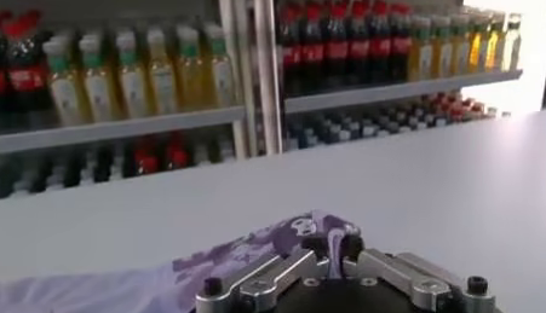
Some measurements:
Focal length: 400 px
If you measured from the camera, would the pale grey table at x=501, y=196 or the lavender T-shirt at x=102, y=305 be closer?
The lavender T-shirt.

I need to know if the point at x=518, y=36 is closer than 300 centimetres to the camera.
Yes.

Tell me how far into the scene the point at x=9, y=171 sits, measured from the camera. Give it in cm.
111.3 centimetres.

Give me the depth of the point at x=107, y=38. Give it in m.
1.027 metres.

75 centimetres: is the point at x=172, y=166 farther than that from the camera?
Yes.

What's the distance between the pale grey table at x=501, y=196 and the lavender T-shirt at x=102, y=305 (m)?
0.399 metres.

